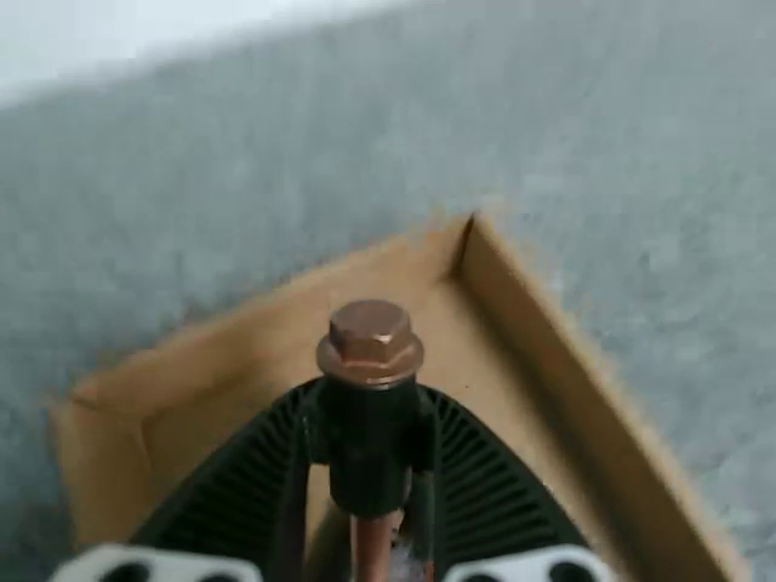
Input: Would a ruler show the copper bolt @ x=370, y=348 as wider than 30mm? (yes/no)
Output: No.
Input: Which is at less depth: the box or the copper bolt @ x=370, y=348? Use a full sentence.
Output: Looking at the box and the copper bolt @ x=370, y=348, what sits nearer the lens is the copper bolt.
